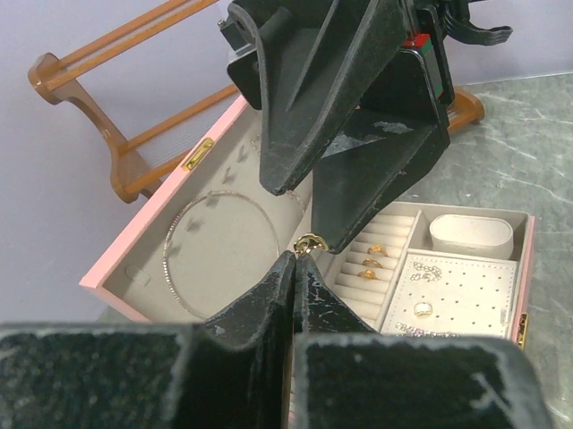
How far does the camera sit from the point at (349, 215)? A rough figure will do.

About 6 inches.

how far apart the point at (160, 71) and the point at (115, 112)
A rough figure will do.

About 5 inches.

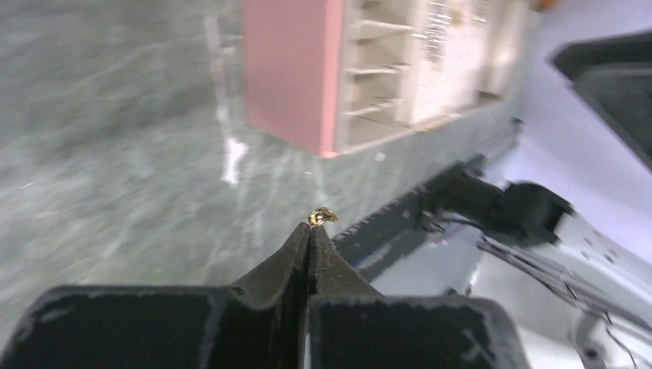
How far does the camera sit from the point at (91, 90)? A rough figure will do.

About 6 inches.

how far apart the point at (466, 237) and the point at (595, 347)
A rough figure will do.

About 15 inches.

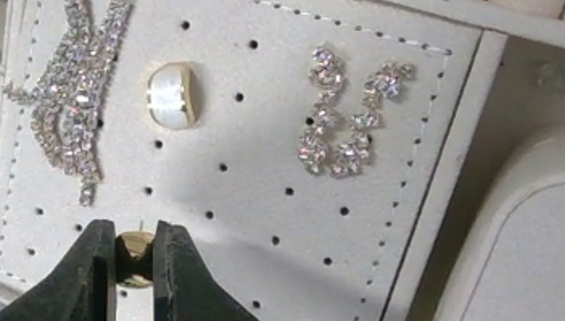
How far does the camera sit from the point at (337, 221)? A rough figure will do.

About 6 inches.

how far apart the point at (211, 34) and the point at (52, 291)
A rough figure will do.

About 3 inches.

